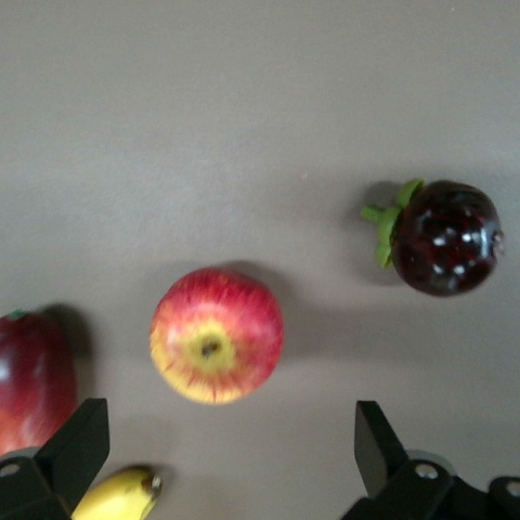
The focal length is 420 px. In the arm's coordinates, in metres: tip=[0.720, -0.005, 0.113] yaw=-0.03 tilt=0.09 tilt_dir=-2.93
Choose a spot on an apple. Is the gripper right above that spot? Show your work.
Apple: at (217, 334)
Spot straight below the gripper: (247, 373)
Error right in the image ≈ -0.016 m
Error up in the image ≈ 0.021 m
Image right, in the arm's axes = (cos(yaw), sin(yaw)) = (cos(-0.03), sin(-0.03)) = (1.000, -0.030)
Image up, in the arm's axes = (-sin(yaw), cos(yaw)) = (0.030, 1.000)
Move = error right * image right + error up * image up = -0.016 * (1.000, -0.030) + 0.021 * (0.030, 1.000) = (-0.015, 0.021) m
New position = tip + move = (0.720, -0.005) + (-0.015, 0.021) = (0.705, 0.016) m
Distance to move = sqrt((-0.015)^2 + 0.021^2) = 0.026 m
Lined up (within 0.02 m)? 0.026 >= 0.02, so no
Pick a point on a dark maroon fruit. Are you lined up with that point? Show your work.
Dark maroon fruit: at (445, 238)
Spot straight below the gripper: (247, 373)
Error right in the image ≈ 0.099 m
Error up in the image ≈ 0.068 m
Image right, in the arm's axes = (cos(yaw), sin(yaw)) = (cos(-0.03), sin(-0.03)) = (1.000, -0.030)
Image up, in the arm's axes = (-sin(yaw), cos(yaw)) = (0.030, 1.000)
Move = error right * image right + error up * image up = 0.099 * (1.000, -0.030) + 0.068 * (0.030, 1.000) = (0.101, 0.065) m
New position = tip + move = (0.720, -0.005) + (0.101, 0.065) = (0.821, 0.060) m
Distance to move = sqrt(0.101^2 + 0.065^2) = 0.120 m
Lined up (within 0.02 m)? 0.120 >= 0.02, so no
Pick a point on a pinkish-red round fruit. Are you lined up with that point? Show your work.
Pinkish-red round fruit: at (16, 385)
Spot straight below the gripper: (247, 373)
Error right in the image ≈ -0.136 m
Error up in the image ≈ -0.014 m
Image right, in the arm's axes = (cos(yaw), sin(yaw)) = (cos(-0.03), sin(-0.03)) = (1.000, -0.030)
Image up, in the arm's axes = (-sin(yaw), cos(yaw)) = (0.030, 1.000)
Move = error right * image right + error up * image up = -0.136 * (1.000, -0.030) + (-0.014) * (0.030, 1.000) = (-0.136, -0.010) m
New position = tip + move = (0.720, -0.005) + (-0.136, -0.010) = (0.584, -0.015) m
Distance to move = sqrt((-0.136)^2 + (-0.010)^2) = 0.136 m
Lined up (within 0.02 m)? 0.136 >= 0.02, so no
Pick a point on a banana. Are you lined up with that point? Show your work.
Banana: at (119, 494)
Spot straight below the gripper: (247, 373)
Error right in the image ≈ -0.092 m
Error up in the image ≈ -0.100 m
Image right, in the arm's axes = (cos(yaw), sin(yaw)) = (cos(-0.03), sin(-0.03)) = (1.000, -0.030)
Image up, in the arm's axes = (-sin(yaw), cos(yaw)) = (0.030, 1.000)
Move = error right * image right + error up * image up = -0.092 * (1.000, -0.030) + (-0.100) * (0.030, 1.000) = (-0.095, -0.097) m
New position = tip + move = (0.720, -0.005) + (-0.095, -0.097) = (0.625, -0.102) m
Distance to move = sqrt((-0.095)^2 + (-0.097)^2) = 0.136 m
Lined up (within 0.02 m)? 0.136 >= 0.02, so no
